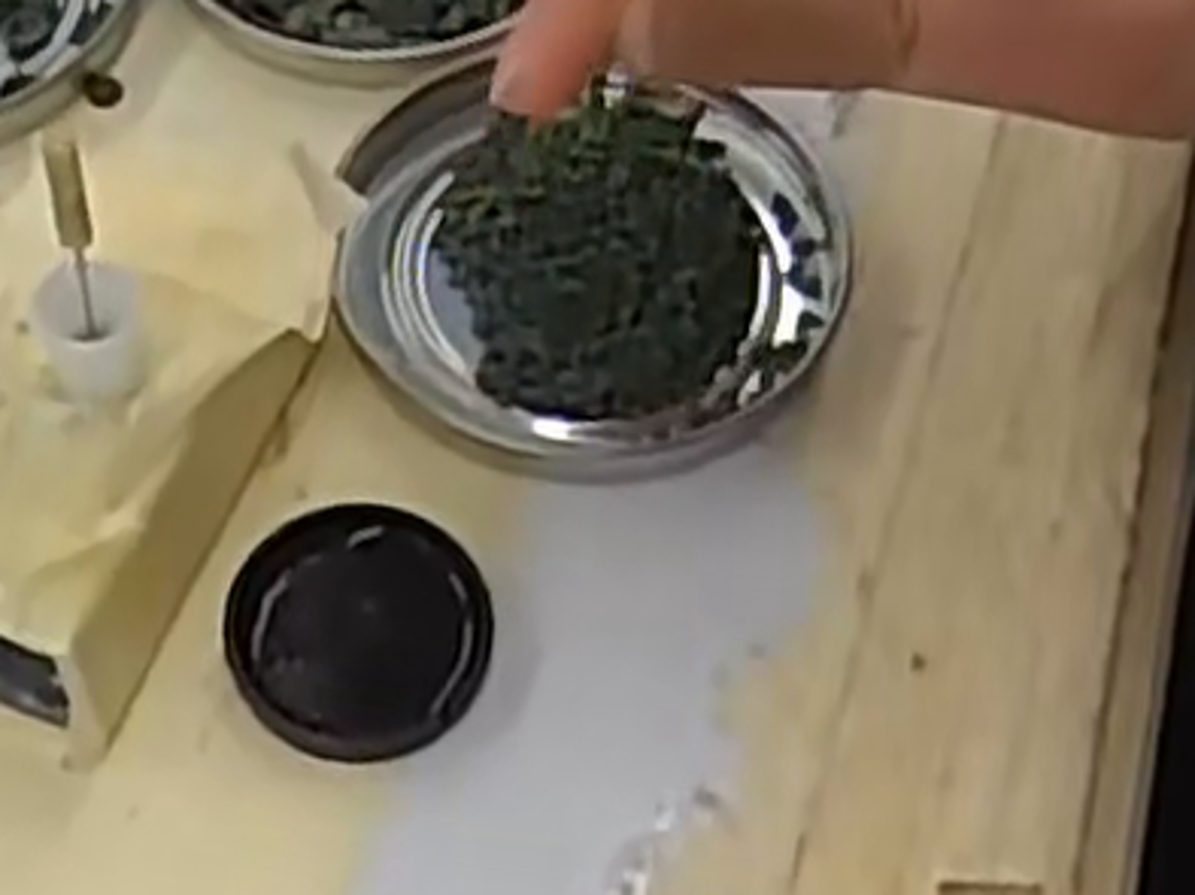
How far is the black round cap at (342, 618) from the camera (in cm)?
28.9
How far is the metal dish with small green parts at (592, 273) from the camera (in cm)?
32.6
